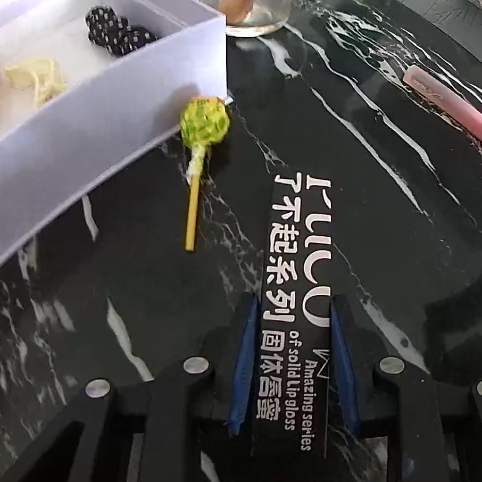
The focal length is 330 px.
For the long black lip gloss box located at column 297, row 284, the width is 24 mm.
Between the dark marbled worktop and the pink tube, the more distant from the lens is the pink tube.
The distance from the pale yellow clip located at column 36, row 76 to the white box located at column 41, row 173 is 104 mm.
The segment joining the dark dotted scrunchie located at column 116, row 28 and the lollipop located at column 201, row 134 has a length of 132 mm.
